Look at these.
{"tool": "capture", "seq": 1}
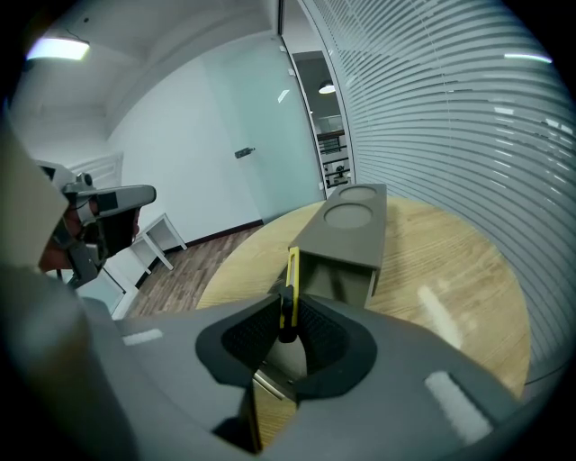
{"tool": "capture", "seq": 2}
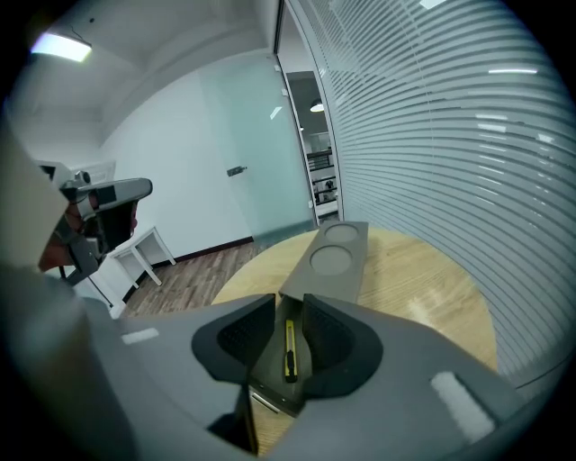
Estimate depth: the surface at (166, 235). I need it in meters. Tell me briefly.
The camera is 1.72 metres from the surface at (166, 235).
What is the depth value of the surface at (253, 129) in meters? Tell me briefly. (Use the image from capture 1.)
Approximately 1.26 metres.
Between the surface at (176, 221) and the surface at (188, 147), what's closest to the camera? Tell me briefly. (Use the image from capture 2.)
The surface at (188, 147).
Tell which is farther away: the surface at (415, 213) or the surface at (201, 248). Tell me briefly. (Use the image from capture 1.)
The surface at (201, 248) is farther.
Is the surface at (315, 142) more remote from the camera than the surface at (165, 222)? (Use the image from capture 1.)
no
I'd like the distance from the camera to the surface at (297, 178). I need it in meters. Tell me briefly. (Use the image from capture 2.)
Approximately 1.60 metres.
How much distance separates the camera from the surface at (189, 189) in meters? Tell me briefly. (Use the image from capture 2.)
1.47 metres from the camera.
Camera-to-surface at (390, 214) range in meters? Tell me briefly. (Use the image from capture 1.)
Approximately 0.28 metres.
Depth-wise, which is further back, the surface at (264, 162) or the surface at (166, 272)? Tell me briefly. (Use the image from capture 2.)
It would be the surface at (166, 272).
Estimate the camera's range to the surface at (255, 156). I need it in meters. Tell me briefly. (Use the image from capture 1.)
About 1.41 metres.
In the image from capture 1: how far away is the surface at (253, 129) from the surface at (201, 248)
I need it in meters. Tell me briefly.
It comes to 1.88 metres.
